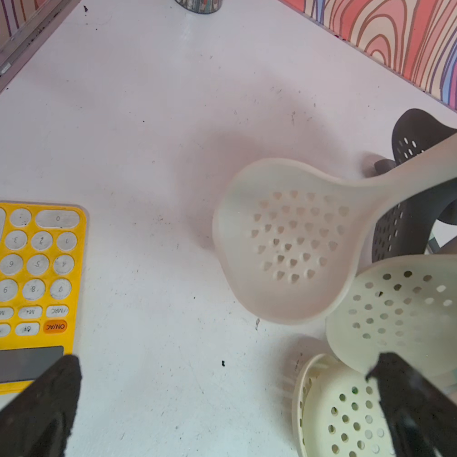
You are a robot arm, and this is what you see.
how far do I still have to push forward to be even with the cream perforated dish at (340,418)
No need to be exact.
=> ~3 in.
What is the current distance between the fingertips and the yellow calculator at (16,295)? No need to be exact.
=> ~9 in.
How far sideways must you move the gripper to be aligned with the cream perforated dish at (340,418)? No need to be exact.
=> Right: 4 in.
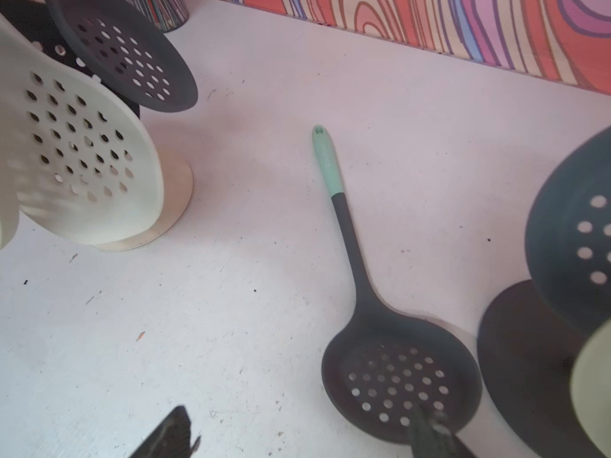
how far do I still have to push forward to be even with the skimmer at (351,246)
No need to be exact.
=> ~8 in.
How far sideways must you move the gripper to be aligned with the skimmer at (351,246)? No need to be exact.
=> Right: 2 in.
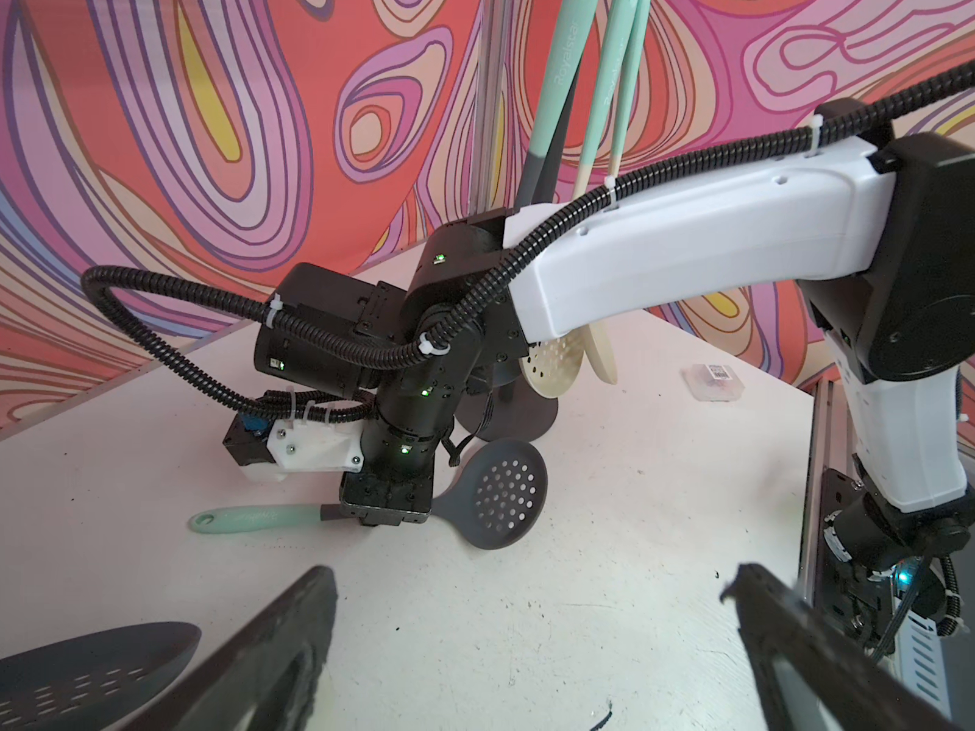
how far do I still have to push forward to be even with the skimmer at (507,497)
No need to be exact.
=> ~9 in.
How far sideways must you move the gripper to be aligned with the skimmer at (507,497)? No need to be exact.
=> Left: 1 in.
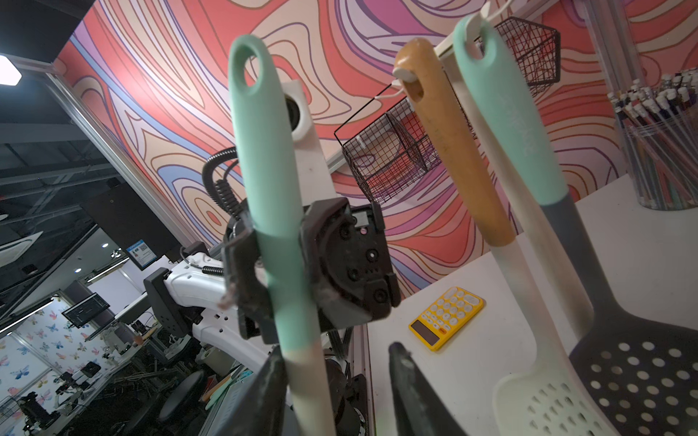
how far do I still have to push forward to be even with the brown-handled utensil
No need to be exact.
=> ~3 in.
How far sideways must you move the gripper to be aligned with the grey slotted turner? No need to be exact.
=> Right: 3 in.
